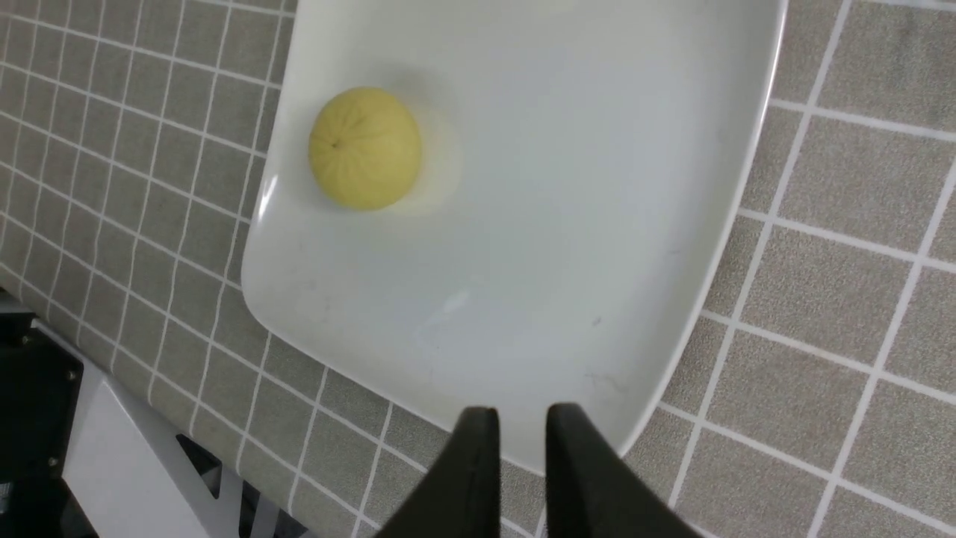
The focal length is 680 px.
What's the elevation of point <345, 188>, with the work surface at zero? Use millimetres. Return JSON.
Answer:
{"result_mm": 42}
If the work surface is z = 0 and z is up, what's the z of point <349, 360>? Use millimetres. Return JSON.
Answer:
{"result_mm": 15}
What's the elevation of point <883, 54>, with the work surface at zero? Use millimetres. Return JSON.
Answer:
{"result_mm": 0}
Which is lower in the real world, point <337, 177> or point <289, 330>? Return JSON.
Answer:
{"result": "point <289, 330>"}
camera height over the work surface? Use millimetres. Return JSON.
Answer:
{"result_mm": 265}
